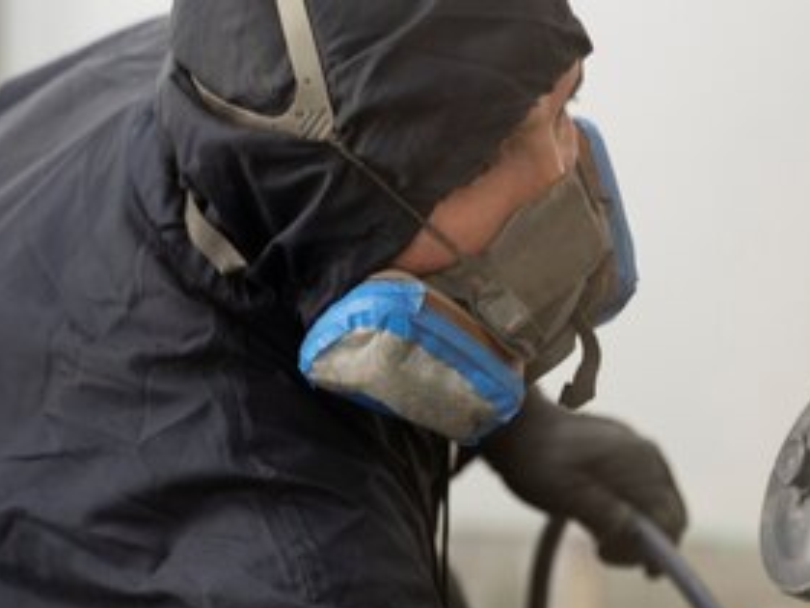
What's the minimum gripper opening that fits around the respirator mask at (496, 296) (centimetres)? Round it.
roughly 14 cm
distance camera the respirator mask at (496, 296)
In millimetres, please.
roughly 1447 mm
